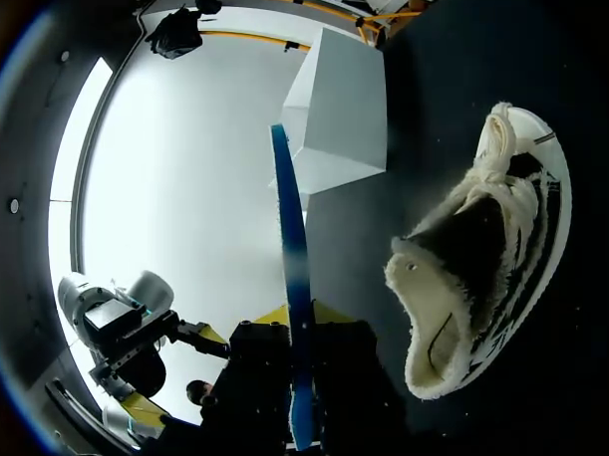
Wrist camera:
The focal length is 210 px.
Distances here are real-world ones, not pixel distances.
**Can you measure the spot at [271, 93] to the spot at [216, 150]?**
0.62 metres

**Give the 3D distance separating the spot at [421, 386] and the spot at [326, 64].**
0.45 metres

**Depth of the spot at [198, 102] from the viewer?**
1.24 metres

